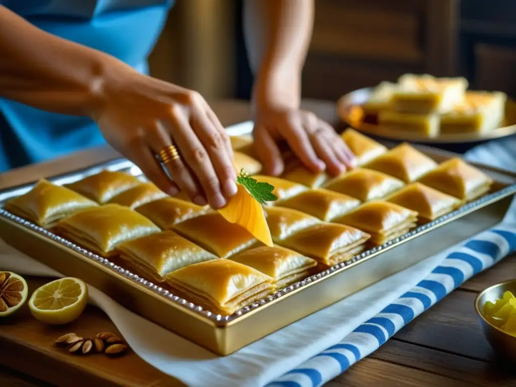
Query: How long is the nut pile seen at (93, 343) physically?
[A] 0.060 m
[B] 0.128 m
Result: A
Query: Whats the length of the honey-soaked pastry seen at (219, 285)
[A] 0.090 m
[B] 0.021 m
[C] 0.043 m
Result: A
